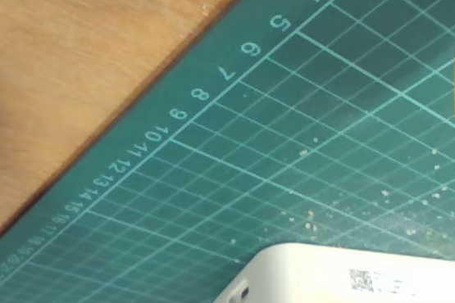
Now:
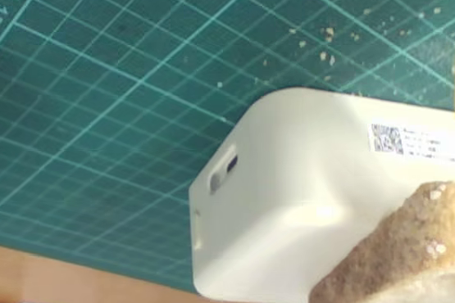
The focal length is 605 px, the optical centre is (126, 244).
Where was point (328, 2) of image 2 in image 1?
[306, 198]
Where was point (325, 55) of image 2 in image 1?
[309, 225]
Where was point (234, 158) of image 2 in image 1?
[246, 288]
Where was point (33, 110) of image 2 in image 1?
[94, 256]
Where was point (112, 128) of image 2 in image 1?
[152, 266]
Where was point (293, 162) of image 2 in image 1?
[288, 301]
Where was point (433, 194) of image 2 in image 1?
out of view
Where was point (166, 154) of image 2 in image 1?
[193, 281]
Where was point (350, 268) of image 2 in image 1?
out of view
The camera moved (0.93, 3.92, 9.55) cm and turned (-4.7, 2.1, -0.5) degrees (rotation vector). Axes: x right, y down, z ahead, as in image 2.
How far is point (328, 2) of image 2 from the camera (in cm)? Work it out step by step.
Match in image 1: (306, 198)
Lens distortion: small
Corrected for the turn = (306, 198) rotated by (4.7, -2.1, 0.5) degrees = (284, 150)
Parallax in y = 150 - 2 = 148 px
Pixels from centre = 150 - 244 = -94 px
Depth = (focal length * move down - pixels from centre * move ahead) / parallax = (605 * 3.92 - (-94) * 9.55) / 148 = (2371.6 - (-897.7)) / 148 = 3269.3 / 148 = 22.1 cm
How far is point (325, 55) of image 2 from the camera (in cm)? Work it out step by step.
Match in image 1: (309, 225)
Lens distortion: small
Corrected for the turn = (309, 225) rotated by (4.7, -2.1, 0.5) degrees = (286, 177)
Parallax in y = 177 - 55 = 122 px
Pixels from centre = 177 - 244 = -67 px
Depth = (focal length * move down - pixels from centre * move ahead) / parallax = (605 * 3.92 - (-67) * 9.55) / 122 = (2371.6 - (-639.85)) / 122 = 3011.45 / 122 = 24.7 cm
